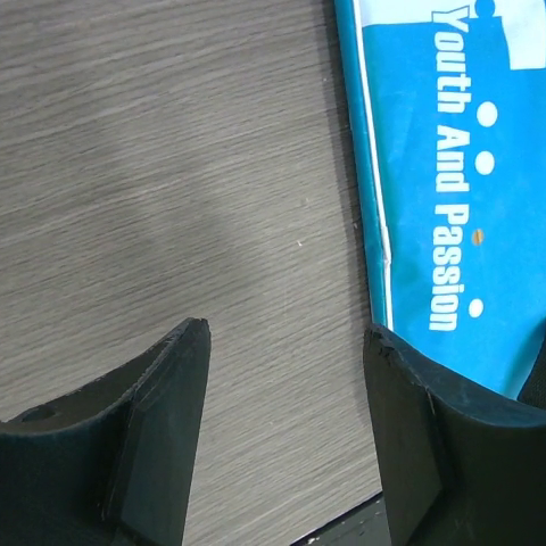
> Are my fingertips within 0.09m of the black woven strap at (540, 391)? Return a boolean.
false
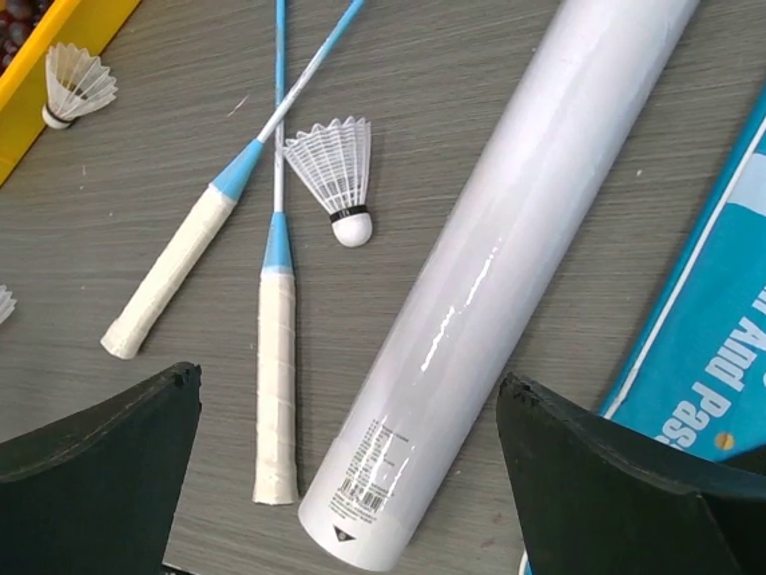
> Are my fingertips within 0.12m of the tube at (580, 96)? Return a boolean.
false
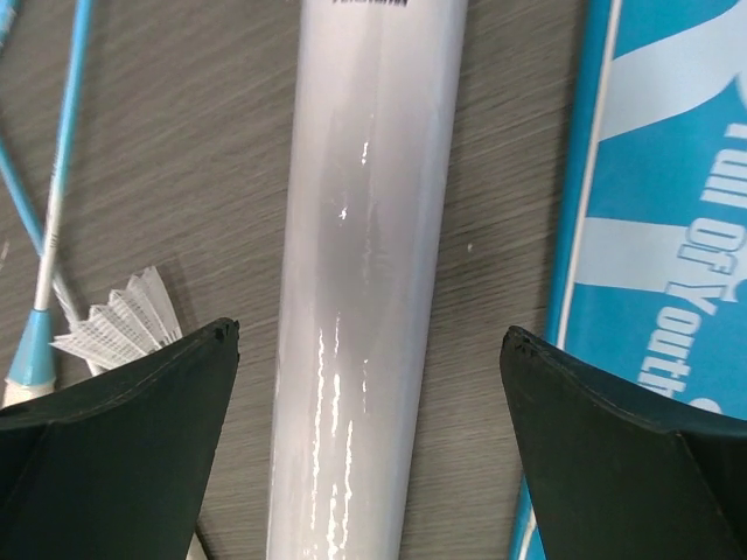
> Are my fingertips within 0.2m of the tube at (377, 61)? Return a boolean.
true
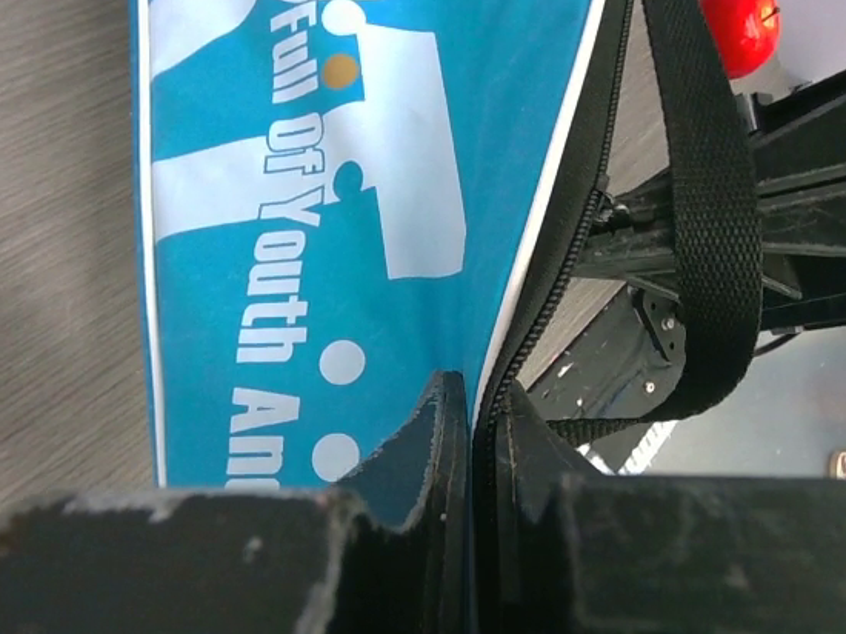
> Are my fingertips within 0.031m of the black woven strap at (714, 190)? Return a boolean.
false
